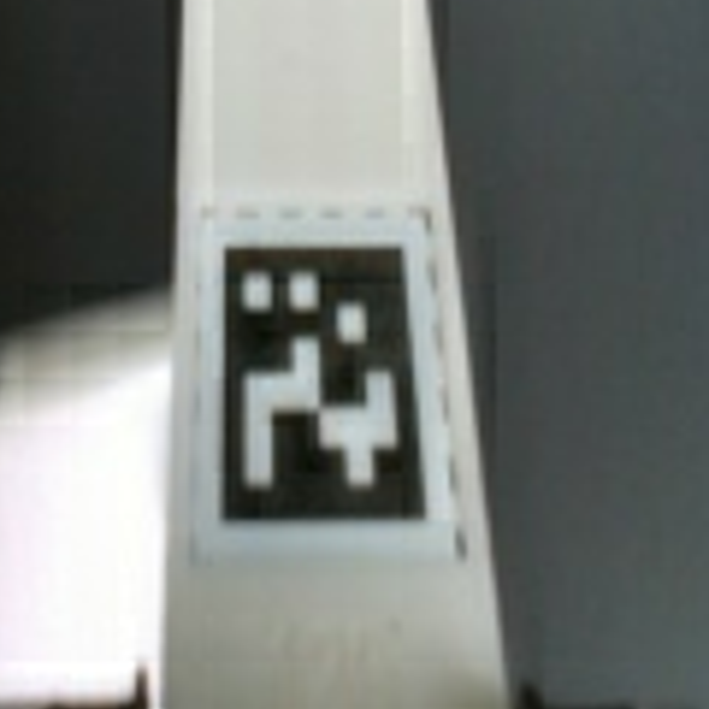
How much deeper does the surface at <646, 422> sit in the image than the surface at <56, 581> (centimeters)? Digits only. 4.3
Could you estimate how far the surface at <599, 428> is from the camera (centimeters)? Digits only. 30.1
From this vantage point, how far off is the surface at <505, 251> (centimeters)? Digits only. 28.4
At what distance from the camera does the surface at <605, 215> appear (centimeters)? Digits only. 29.0
